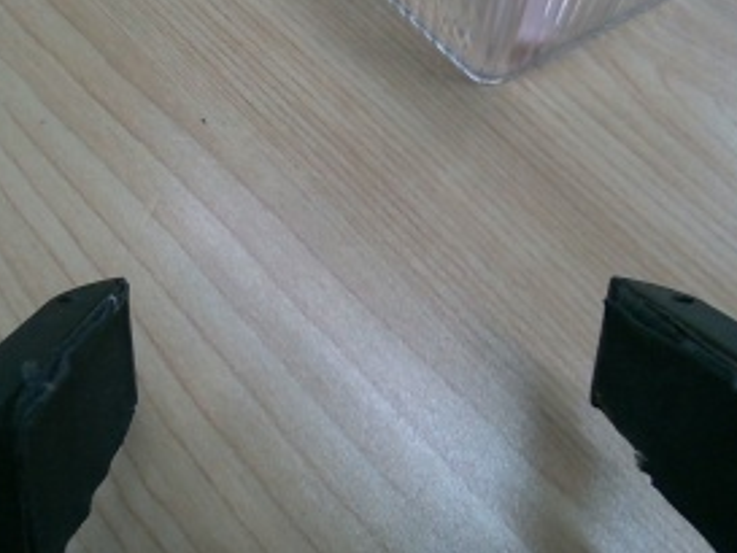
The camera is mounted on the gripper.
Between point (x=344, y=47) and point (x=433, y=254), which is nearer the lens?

Going with point (x=433, y=254).

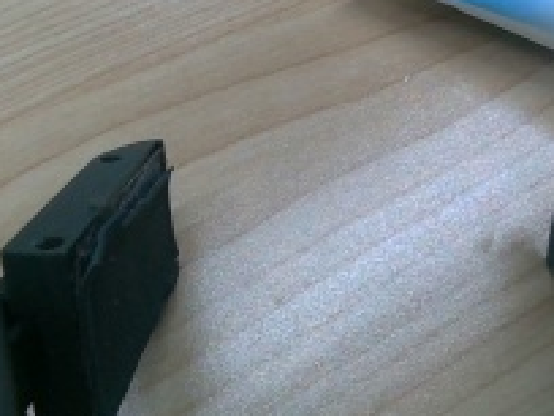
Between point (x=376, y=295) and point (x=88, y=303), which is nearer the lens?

Going with point (x=88, y=303).

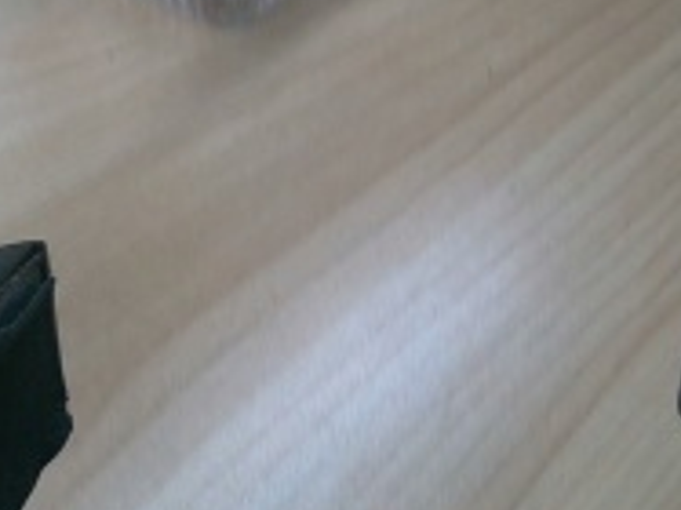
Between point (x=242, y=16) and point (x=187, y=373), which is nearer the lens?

Going with point (x=187, y=373).

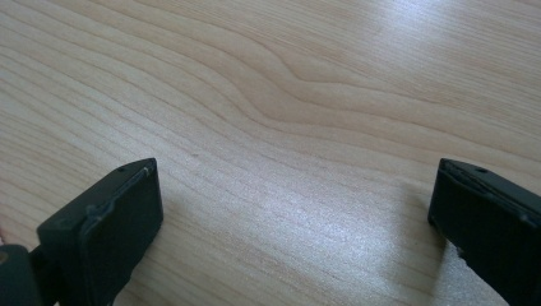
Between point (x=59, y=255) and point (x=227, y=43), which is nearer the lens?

Going with point (x=59, y=255).

